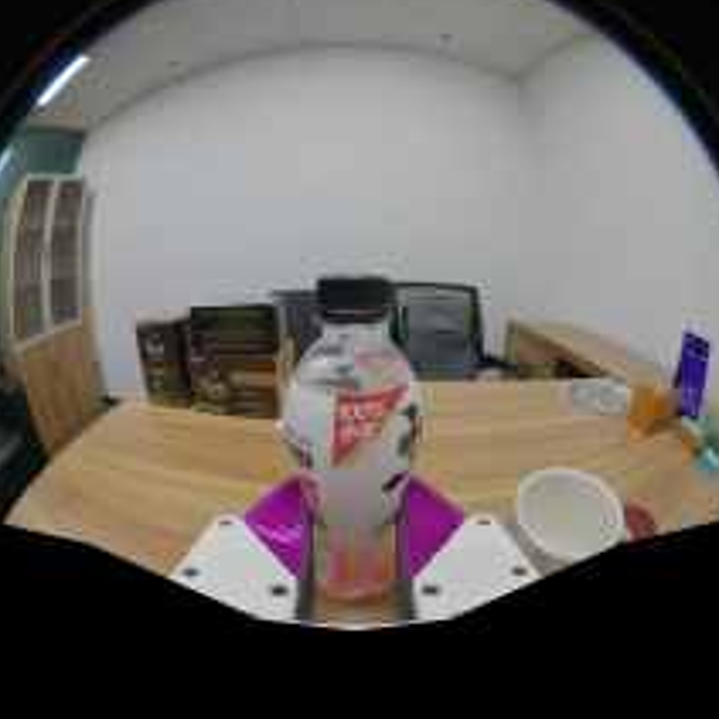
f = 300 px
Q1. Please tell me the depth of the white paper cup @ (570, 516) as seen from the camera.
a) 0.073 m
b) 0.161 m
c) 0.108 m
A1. b

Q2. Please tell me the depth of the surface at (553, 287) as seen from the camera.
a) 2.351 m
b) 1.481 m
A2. b

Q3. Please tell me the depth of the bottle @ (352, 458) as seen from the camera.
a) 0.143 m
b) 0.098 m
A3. b

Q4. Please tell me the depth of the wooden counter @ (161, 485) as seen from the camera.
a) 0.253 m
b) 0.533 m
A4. a

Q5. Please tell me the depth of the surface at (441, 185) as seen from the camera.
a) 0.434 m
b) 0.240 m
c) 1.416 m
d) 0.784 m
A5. c

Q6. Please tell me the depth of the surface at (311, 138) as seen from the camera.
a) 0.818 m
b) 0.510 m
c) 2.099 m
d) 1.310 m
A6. d

